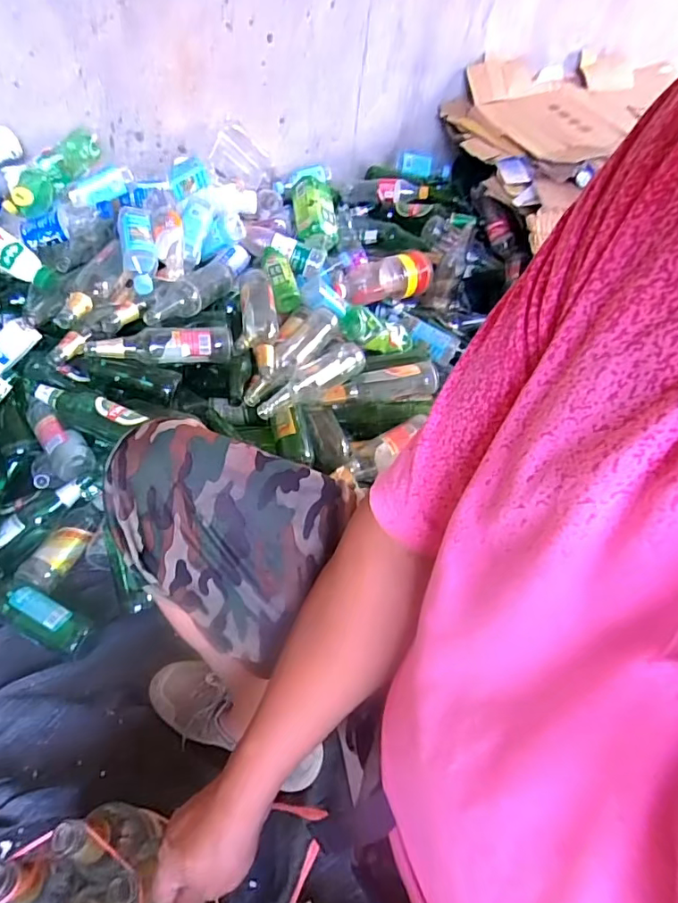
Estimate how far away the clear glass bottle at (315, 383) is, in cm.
99.2
